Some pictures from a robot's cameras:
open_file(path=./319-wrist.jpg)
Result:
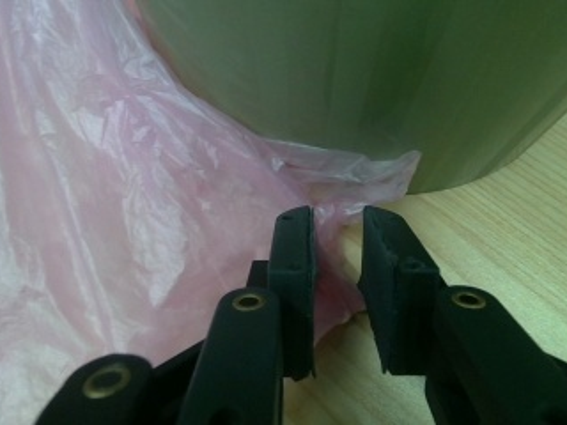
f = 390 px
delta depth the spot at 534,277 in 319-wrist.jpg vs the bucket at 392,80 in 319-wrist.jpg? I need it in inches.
Approximately 1.2 in.
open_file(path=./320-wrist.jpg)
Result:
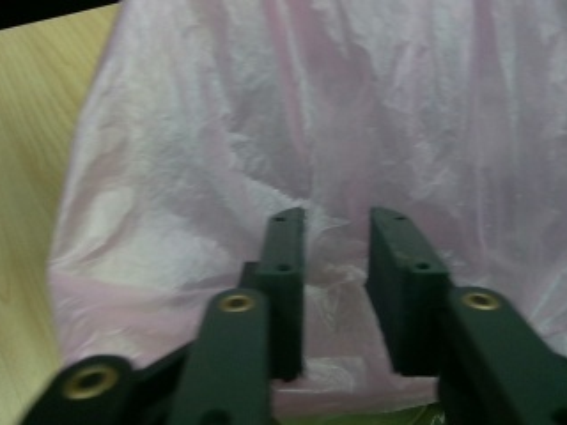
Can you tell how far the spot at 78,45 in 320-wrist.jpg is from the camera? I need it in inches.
Close to 17.4 in.
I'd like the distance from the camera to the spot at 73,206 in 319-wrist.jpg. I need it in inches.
The spot at 73,206 in 319-wrist.jpg sits about 4.1 in away.
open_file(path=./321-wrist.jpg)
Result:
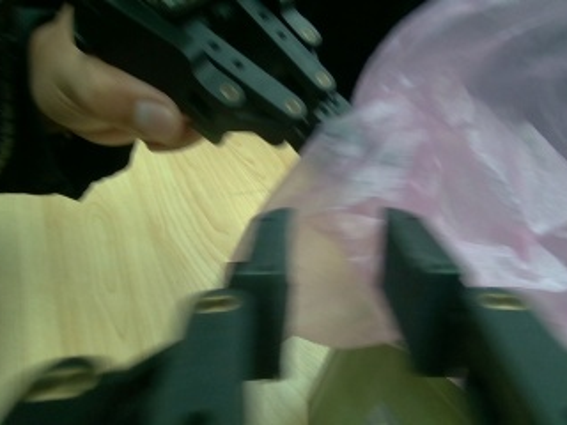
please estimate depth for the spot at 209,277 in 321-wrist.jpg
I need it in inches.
15.4 in.
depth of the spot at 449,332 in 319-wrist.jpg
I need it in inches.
2.4 in or so.
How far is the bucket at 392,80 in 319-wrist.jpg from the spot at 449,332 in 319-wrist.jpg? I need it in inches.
Looks like 2.0 in.
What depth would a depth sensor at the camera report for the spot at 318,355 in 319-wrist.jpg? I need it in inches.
It's roughly 4.0 in from the lens.
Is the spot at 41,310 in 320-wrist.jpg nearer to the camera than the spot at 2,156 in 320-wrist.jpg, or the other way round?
The spot at 41,310 in 320-wrist.jpg, by the look of it.
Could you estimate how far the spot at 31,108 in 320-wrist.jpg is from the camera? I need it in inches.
Somewhere near 15.2 in.
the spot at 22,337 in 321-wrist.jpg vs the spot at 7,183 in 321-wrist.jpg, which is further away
It's the spot at 22,337 in 321-wrist.jpg.
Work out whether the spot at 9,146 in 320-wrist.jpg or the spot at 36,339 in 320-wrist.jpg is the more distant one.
That's the spot at 9,146 in 320-wrist.jpg.
